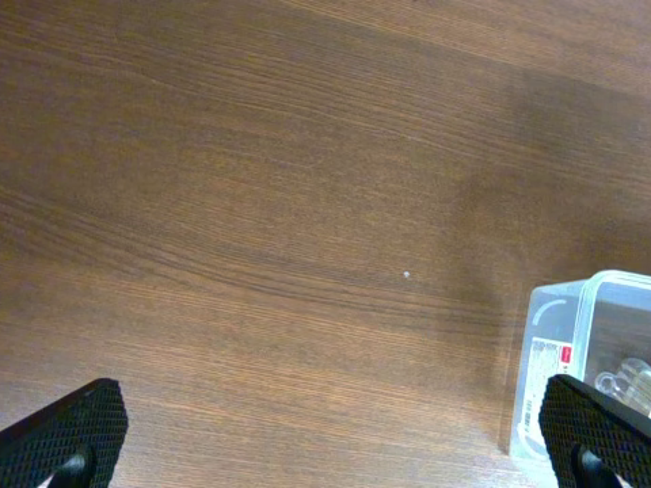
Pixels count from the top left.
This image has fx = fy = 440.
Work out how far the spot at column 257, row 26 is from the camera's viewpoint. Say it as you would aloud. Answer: Forty-two centimetres.
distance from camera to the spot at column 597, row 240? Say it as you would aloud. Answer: Forty-two centimetres.
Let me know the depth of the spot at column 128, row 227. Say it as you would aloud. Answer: Thirty-nine centimetres.
